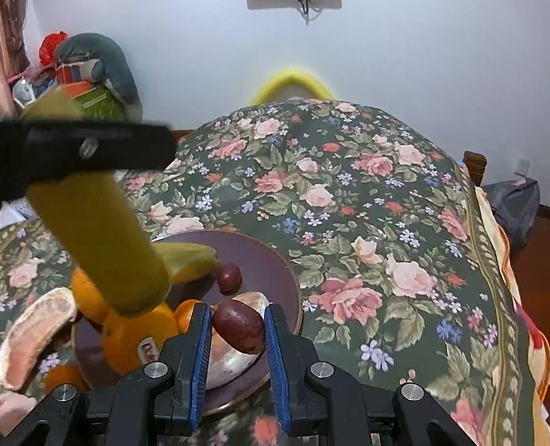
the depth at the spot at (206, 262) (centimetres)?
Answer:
Close to 24.6 centimeters.
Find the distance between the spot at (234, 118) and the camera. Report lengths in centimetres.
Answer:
58.6 centimeters or so.
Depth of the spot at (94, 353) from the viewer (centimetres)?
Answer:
About 19.1 centimeters from the camera.
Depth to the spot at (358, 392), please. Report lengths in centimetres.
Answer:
Somewhere near 6.9 centimeters.
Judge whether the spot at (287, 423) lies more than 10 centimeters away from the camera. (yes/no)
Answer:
No.
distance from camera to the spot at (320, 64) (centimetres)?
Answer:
Approximately 121.6 centimeters.
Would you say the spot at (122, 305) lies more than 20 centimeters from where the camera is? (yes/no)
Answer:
No.
